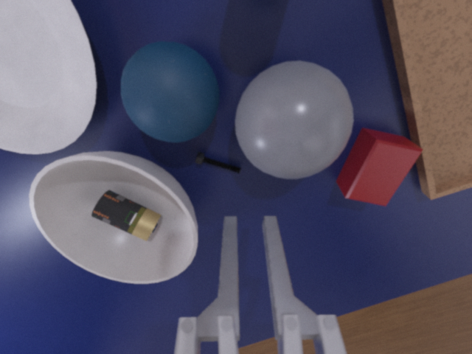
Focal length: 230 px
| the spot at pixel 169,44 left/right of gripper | left |
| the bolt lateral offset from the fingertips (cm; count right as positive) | -2.2 |
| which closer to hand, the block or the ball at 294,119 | ball |
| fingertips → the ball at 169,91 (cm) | 8.0 |
